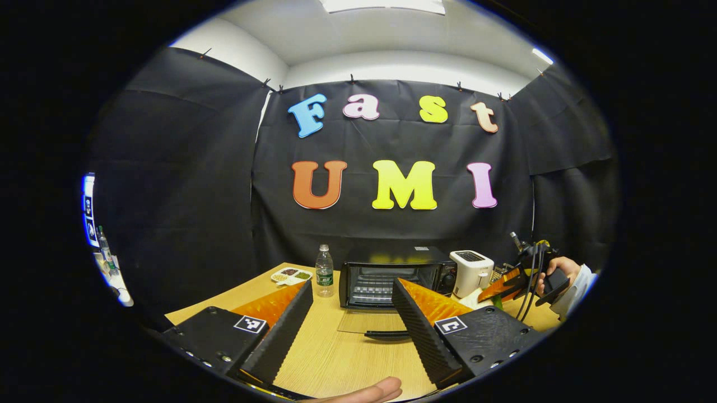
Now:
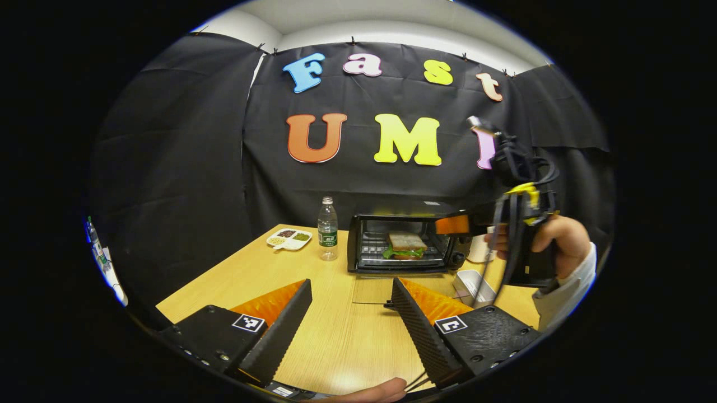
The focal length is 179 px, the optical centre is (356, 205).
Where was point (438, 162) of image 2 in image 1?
[433, 206]
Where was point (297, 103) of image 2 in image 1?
[301, 149]
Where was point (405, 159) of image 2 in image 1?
[402, 205]
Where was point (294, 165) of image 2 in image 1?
[298, 210]
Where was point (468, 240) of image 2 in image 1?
[455, 279]
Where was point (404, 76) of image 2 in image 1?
[400, 118]
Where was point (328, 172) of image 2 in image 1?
[330, 218]
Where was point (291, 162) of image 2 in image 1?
[295, 207]
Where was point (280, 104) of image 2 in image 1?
[286, 148]
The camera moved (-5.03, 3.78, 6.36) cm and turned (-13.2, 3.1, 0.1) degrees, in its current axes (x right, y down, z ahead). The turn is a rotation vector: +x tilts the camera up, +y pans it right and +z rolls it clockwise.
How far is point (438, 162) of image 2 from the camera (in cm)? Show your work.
Same point in image 1: (433, 206)
Lens distortion: too large to triangulate
Depth ≈ 78.0 cm
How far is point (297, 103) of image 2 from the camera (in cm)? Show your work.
Same point in image 1: (301, 149)
Lens distortion: too large to triangulate
Depth ≈ 73.3 cm
